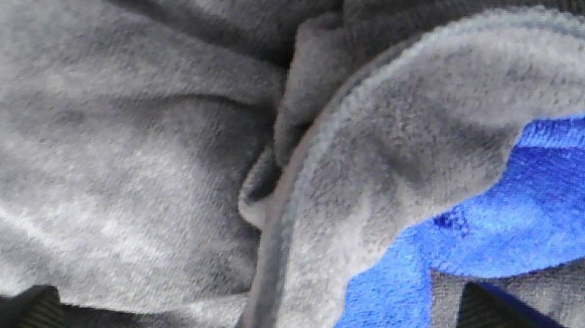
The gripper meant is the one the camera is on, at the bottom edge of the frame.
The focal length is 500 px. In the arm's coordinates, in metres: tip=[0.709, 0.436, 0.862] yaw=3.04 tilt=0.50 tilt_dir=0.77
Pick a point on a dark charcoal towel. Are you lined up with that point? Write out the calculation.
Dark charcoal towel: pixel (142, 151)
Spot straight below the gripper: (260, 319)
Gap right in the image ≈ -0.049 m
Gap up in the image ≈ 0.012 m
Image right, in the arm's axes = (cos(yaw), sin(yaw)) = (cos(3.04), sin(3.04)) = (-0.995, 0.101)
Image up, in the arm's axes = (-sin(yaw), cos(yaw)) = (-0.101, -0.995)
Move = gap right × image right + gap up × image up = -0.049 × (-0.995, 0.101) + 0.012 × (-0.101, -0.995) = (0.048, -0.017) m
Target = tip + move = (0.709, 0.436) + (0.048, -0.017) = (0.757, 0.419) m
Distance to move = √(0.048² + (-0.017)²) = 0.051 m
Lined up (within 0.02 m)? 0.051 ≥ 0.02, so no
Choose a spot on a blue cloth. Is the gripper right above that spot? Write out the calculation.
Blue cloth: pixel (504, 231)
Spot straight below the gripper: (260, 319)
Gap right in the image ≈ 0.060 m
Gap up in the image ≈ -0.010 m, ignoring height (the point only appears above the landing spot because of the viewpoint)
Image right, in the arm's axes = (cos(yaw), sin(yaw)) = (cos(3.04), sin(3.04)) = (-0.995, 0.101)
Image up, in the arm's axes = (-sin(yaw), cos(yaw)) = (-0.101, -0.995)
Move = gap right × image right + gap up × image up = 0.060 × (-0.995, 0.101) + (-0.010) × (-0.101, -0.995) = (-0.059, 0.016) m
Target = tip + move = (0.709, 0.436) + (-0.059, 0.016) = (0.650, 0.452) m
Distance to move = √((-0.059)² + 0.016²) = 0.061 m
Lined up (within 0.02 m)? 0.061 ≥ 0.02, so no
